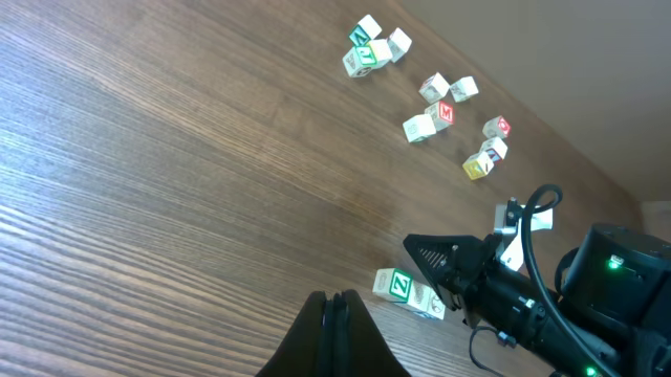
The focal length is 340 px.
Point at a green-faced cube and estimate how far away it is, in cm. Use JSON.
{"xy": [392, 286], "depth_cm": 37.4}
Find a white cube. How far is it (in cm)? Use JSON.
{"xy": [417, 126], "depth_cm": 46.9}
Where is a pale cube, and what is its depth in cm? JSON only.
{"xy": [434, 88], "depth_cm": 51.0}
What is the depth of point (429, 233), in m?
0.464
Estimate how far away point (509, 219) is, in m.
0.339
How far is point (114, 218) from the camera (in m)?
0.285
